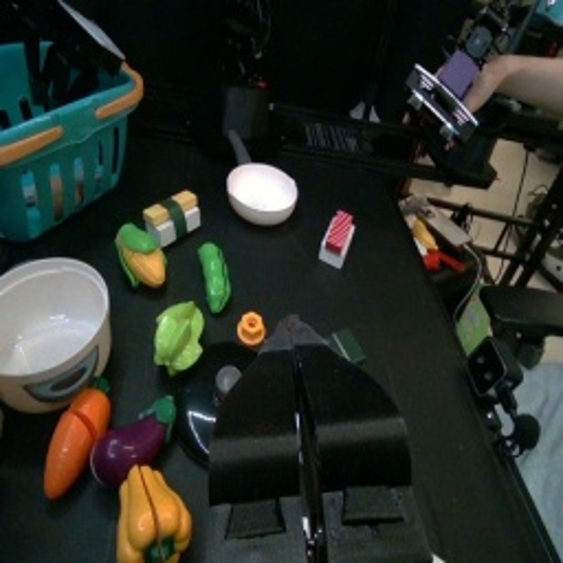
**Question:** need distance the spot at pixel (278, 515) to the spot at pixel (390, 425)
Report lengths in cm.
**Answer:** 2.5 centimeters.

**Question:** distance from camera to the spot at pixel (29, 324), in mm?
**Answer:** 385 millimeters.

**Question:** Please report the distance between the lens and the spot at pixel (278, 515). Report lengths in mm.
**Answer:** 62 millimeters.

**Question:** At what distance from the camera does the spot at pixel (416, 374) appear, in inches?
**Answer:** 17.9 inches.

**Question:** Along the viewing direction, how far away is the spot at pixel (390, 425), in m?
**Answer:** 0.067 meters.

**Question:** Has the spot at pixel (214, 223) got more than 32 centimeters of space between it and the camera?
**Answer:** Yes.

